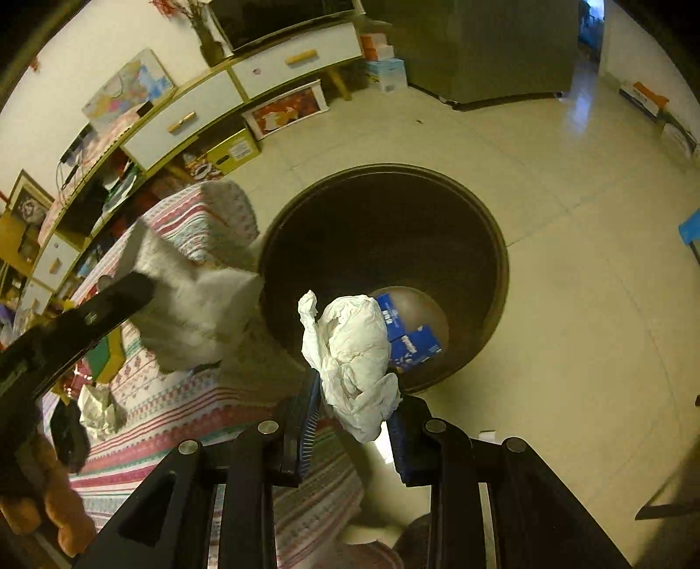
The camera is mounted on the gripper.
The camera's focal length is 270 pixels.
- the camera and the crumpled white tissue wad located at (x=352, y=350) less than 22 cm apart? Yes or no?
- yes
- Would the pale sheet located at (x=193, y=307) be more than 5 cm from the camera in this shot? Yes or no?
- yes
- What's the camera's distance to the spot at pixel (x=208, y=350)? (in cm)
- 14.7 cm
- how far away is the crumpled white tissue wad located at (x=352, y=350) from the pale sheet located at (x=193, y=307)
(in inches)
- 3.7 in
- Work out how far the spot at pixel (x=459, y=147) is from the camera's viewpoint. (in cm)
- 66.1 cm
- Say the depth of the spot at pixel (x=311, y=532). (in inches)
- 7.3 in
